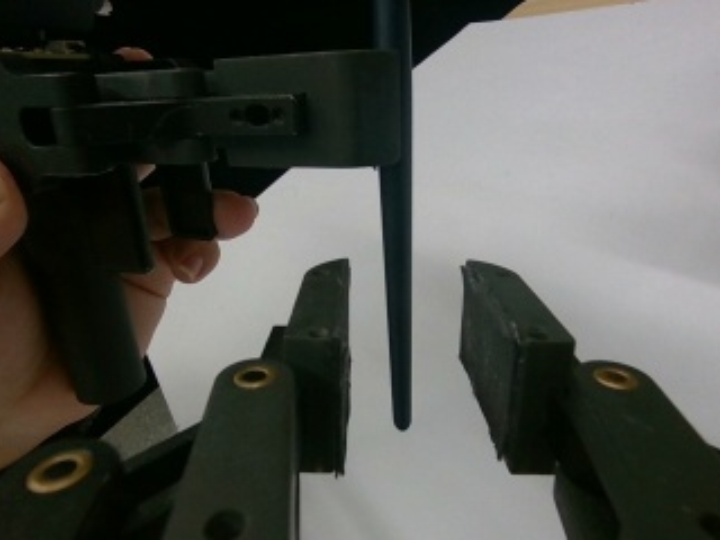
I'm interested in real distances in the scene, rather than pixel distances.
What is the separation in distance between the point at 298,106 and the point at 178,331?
33.0 centimetres

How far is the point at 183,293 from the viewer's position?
43.2 cm

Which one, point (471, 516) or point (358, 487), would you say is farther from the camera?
point (358, 487)

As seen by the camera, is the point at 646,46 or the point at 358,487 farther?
the point at 646,46

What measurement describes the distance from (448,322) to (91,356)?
0.165 metres

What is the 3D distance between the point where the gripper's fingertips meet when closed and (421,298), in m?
0.170

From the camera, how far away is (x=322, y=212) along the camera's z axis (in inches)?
16.19

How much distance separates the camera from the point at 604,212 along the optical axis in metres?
0.258

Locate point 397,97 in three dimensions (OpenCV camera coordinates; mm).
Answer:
(8, -36, 101)

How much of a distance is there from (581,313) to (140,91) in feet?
0.644

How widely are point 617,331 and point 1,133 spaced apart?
0.721ft

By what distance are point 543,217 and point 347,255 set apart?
13.6 centimetres

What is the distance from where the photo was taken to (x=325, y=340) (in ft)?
0.242

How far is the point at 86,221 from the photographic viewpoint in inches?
5.09

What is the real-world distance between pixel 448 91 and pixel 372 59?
0.402 metres

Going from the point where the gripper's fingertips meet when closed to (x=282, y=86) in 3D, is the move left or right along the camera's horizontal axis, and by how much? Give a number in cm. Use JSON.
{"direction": "left", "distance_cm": 2.6}

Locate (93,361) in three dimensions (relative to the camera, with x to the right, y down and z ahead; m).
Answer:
(-0.088, 0.030, 0.162)

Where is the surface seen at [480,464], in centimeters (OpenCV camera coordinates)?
(4.8, 7.8, 19.4)

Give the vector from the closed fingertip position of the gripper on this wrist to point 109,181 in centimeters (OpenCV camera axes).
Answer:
(-7.2, -2.8, 0.9)

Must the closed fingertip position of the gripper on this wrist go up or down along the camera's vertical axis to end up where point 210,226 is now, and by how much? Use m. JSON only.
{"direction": "up", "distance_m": 0.020}

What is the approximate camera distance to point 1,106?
10.3 centimetres

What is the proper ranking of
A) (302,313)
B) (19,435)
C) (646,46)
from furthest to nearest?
1. (646,46)
2. (19,435)
3. (302,313)

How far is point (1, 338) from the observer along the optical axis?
14.5 cm

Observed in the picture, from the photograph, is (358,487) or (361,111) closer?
(361,111)

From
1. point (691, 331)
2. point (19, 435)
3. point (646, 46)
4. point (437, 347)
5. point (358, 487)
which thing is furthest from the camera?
point (646, 46)

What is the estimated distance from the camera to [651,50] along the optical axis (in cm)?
34.7

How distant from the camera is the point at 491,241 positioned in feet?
0.934
